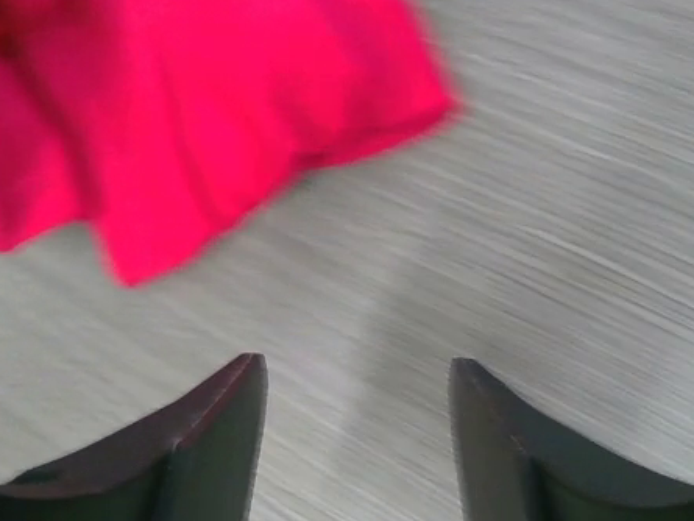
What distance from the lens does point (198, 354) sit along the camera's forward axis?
0.842ft

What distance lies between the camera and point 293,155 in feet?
0.78

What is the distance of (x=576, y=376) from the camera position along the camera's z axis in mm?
216

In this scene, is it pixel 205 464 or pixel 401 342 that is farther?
pixel 401 342

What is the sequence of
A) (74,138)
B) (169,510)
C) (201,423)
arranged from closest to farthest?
(169,510)
(201,423)
(74,138)

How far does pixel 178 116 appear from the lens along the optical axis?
0.25 meters

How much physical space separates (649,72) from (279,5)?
142 mm

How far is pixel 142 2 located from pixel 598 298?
0.22 m

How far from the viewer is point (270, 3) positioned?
0.809ft

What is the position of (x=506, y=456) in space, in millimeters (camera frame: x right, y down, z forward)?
(23, 29, 87)

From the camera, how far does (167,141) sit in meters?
0.26

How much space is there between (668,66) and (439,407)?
5.91 inches

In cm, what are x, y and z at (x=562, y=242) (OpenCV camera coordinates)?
(7.9, -0.6, 22.3)

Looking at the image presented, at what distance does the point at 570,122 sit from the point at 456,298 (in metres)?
0.08

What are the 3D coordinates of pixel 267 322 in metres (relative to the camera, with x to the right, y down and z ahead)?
(-0.032, 0.025, 0.250)

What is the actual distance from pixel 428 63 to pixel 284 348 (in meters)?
0.13

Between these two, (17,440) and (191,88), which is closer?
(191,88)

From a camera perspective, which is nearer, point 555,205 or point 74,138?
point 555,205

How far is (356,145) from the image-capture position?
241 millimetres

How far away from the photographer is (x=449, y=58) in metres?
0.24

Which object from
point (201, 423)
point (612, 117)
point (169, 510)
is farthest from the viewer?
point (612, 117)

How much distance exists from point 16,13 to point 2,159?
7.4cm

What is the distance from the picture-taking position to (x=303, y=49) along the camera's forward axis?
23.9 centimetres
